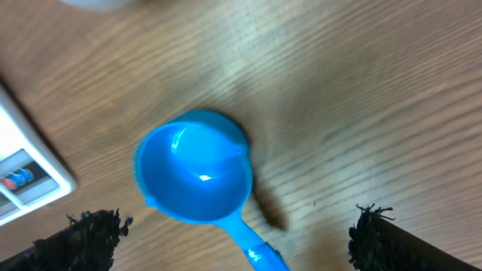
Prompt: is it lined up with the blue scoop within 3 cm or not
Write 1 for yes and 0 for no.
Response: 0

